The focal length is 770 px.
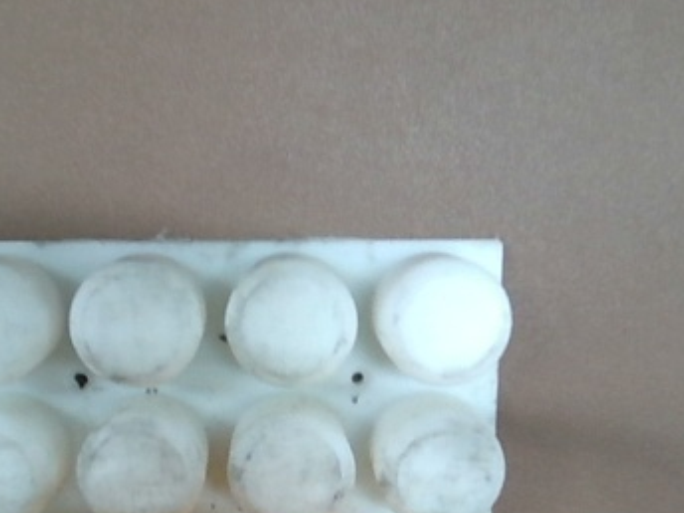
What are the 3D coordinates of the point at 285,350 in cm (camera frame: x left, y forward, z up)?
(1.2, 15.4, -1.9)

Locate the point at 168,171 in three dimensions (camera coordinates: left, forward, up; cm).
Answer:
(3.9, 17.1, 1.9)

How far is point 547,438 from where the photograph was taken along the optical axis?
18.6 centimetres

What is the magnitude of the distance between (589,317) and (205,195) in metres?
0.093

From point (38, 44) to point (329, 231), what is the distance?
76 mm

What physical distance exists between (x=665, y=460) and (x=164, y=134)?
14.1 cm

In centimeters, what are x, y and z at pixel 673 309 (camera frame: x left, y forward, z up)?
(-7.6, 18.6, -1.3)

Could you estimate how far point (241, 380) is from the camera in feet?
0.558

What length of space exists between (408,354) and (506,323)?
0.066 feet

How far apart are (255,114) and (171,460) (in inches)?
3.05

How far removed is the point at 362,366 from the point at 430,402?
1.6cm

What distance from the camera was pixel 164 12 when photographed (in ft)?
0.552

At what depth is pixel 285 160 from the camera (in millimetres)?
174

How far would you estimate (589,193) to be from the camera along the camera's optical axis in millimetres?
182

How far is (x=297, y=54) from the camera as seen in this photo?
17.2cm

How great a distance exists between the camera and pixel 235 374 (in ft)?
0.558

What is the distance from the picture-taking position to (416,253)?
172mm

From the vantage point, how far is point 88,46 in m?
0.167

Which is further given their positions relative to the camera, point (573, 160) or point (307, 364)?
point (573, 160)
